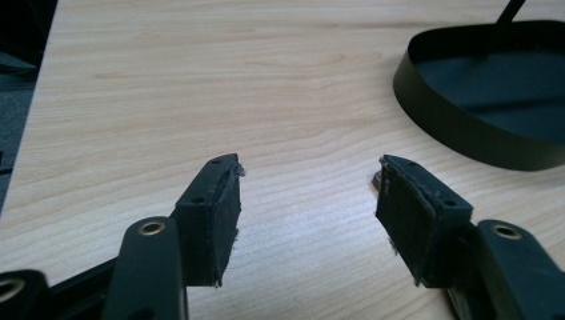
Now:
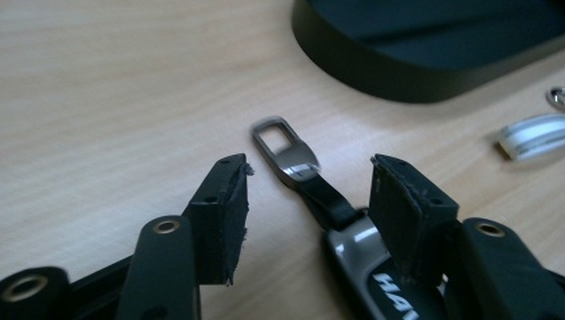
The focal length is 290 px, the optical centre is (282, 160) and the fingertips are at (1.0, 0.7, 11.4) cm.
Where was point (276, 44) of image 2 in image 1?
[384, 107]
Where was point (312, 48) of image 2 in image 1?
[414, 112]
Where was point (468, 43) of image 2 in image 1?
[557, 119]
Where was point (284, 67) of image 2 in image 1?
[393, 126]
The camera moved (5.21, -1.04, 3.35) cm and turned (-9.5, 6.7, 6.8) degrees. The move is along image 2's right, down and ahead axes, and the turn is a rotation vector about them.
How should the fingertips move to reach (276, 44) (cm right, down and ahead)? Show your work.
Same point in image 1: (384, 107)
Lens distortion: small
Corrected for the turn = (384, 107) rotated by (9.5, -6.7, -6.8) degrees = (341, 48)
Disparity in x = 341 - 276 = 65 px
Pixels from centre = 341 - 282 = 59 px
Depth = (focal length · move right - pixels from centre · move ahead) / disparity = (290 · 5.21 - 59 · 3.35) / 65 = (1510.9 - 197.65) / 65 = 1313.25 / 65 = 20.2 cm
Right of the camera = (x - centre x) · depth / focal length = (276 - 282) · 20.2 / 290 = -0.4 cm
Down from the camera = (y - centre y) · depth / focal length = (44 - 160) · 20.2 / 290 = -8.1 cm
From the fingertips = (right, down, depth) - fingertips = (-0.4, -8.1, 20.2) - (1.0, 0.7, 11.4) = (-1.4, -8.8, 8.8) cm
Is that point where the fingertips would close? no
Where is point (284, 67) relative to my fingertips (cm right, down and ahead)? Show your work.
Same point in image 1: (393, 126)
Lens distortion: small
Corrected for the turn = (393, 126) rotated by (9.5, -6.7, -6.8) degrees = (351, 67)
Disparity in x = 351 - 284 = 67 px
Pixels from centre = 351 - 282 = 69 px
Depth = (focal length · move right - pixels from centre · move ahead) / disparity = (290 · 5.21 - 69 · 3.35) / 67 = (1510.9 - 231.15) / 67 = 1279.75 / 67 = 19.1 cm
Right of the camera = (x - centre x) · depth / focal length = (284 - 282) · 19.1 / 290 = 0.1 cm
Down from the camera = (y - centre y) · depth / focal length = (67 - 160) · 19.1 / 290 = -6.1 cm
From the fingertips = (right, down, depth) - fingertips = (0.1, -6.1, 19.1) - (1.0, 0.7, 11.4) = (-0.9, -6.8, 7.7) cm
Is that point where the fingertips would close? no
